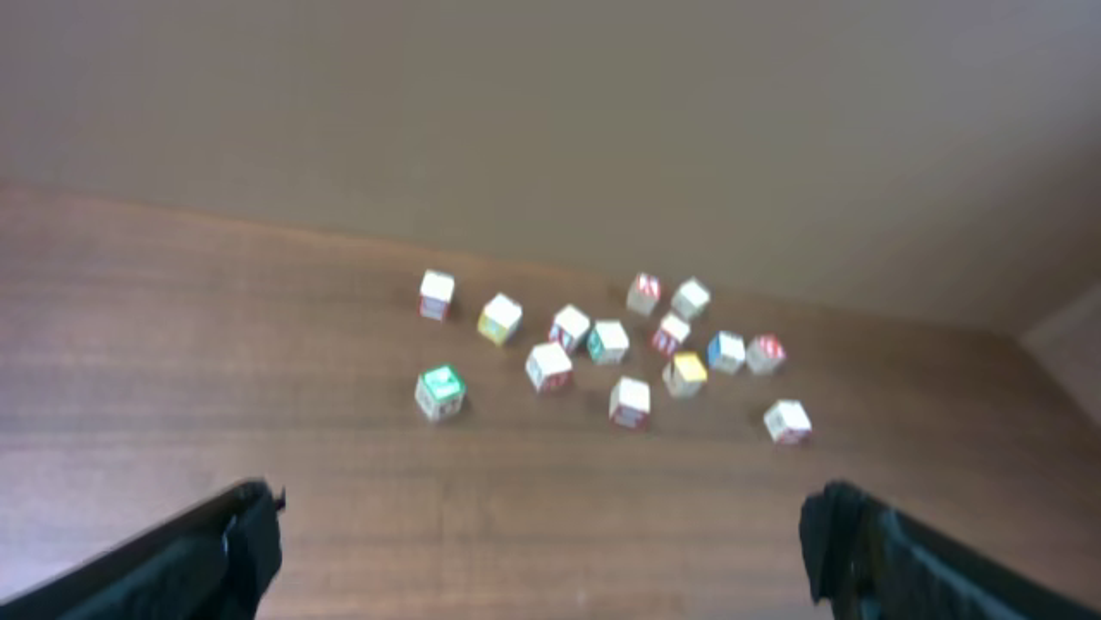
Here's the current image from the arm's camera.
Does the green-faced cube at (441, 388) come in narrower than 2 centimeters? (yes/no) No.
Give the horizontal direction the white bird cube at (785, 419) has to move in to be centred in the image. left
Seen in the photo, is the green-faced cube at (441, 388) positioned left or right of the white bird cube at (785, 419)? left
